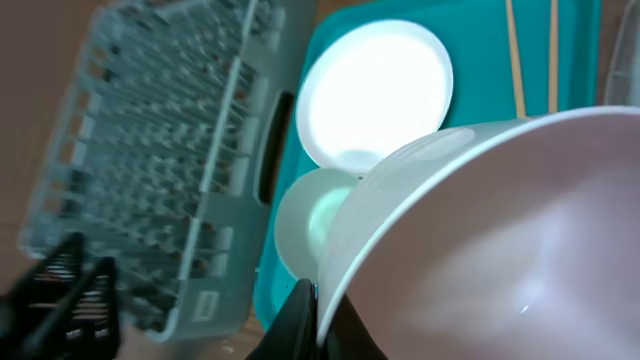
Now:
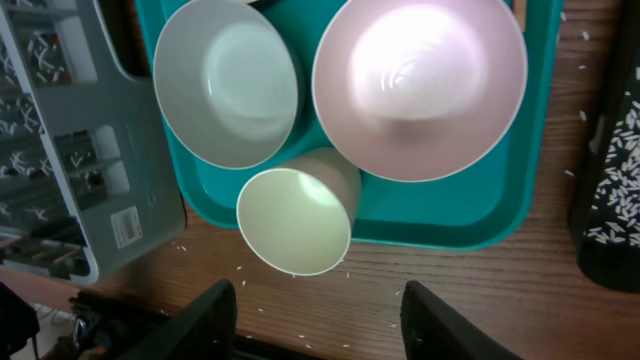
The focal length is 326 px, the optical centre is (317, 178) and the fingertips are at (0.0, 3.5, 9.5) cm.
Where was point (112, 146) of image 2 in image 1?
[227, 242]
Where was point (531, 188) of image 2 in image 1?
out of view
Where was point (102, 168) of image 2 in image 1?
[213, 253]
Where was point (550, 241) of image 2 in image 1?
out of view
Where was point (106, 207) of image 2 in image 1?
[202, 283]
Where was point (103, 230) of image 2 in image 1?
[191, 300]
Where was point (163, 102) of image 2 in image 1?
[276, 222]
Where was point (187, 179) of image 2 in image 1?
[264, 283]
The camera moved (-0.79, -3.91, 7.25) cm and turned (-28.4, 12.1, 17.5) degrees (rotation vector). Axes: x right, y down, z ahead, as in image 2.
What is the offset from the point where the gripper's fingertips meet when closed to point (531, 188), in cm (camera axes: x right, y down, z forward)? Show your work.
Same point in image 1: out of view, so can't triangulate
Depth by eye ≈ 21.5 cm
Right of the camera ≈ 14.3 cm
Down from the camera ≈ 0.7 cm
From the fingertips = (right, down, depth) − fingertips = (14.3, 0.7, 21.5) − (0.0, 3.5, 9.5) = (14.3, -2.8, 12.0) cm
Between the fingers? no
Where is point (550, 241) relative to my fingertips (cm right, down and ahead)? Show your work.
Same point in image 1: out of view, so can't triangulate
Depth by eye ≈ 23.9 cm
Right of the camera ≈ 17.3 cm
Down from the camera ≈ 4.7 cm
From the fingertips = (right, down, depth) − fingertips = (17.3, 4.7, 23.9) − (0.0, 3.5, 9.5) = (17.3, 1.2, 14.4) cm
Between the fingers? no
